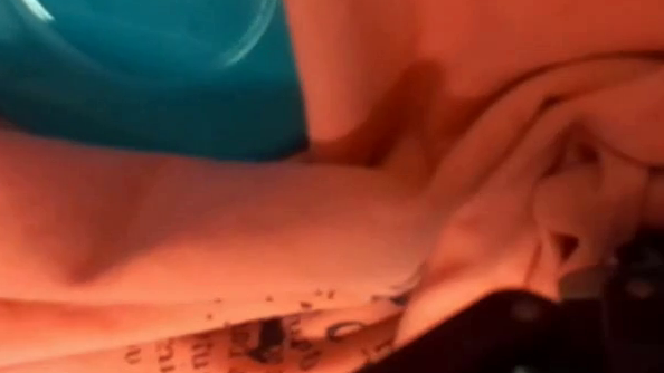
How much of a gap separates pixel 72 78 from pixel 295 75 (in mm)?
46

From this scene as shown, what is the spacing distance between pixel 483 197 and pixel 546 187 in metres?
0.012

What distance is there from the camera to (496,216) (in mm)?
151

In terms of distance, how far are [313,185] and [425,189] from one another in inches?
0.88

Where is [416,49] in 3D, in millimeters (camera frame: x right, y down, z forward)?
(16, -26, 155)

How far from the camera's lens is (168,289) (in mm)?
170

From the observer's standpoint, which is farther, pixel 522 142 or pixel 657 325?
pixel 522 142

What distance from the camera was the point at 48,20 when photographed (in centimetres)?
17.2

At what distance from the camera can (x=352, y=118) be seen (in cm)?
16.3

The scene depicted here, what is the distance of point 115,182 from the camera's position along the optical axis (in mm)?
175

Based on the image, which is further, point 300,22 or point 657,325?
point 300,22

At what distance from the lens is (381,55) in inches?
6.14

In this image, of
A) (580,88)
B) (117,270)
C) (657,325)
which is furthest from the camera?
(117,270)

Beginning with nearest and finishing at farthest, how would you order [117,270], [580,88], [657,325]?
[657,325] < [580,88] < [117,270]

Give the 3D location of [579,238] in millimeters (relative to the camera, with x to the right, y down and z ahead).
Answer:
(45, 10, 145)

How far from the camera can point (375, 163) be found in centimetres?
17.1

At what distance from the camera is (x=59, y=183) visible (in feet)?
0.565

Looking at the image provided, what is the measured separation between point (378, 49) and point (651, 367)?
82mm

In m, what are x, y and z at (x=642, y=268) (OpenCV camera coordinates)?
(0.051, 0.014, 0.129)

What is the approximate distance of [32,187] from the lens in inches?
6.73

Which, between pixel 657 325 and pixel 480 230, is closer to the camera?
pixel 657 325

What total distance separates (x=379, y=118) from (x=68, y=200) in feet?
0.203

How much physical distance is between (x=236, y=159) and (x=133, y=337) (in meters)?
0.044
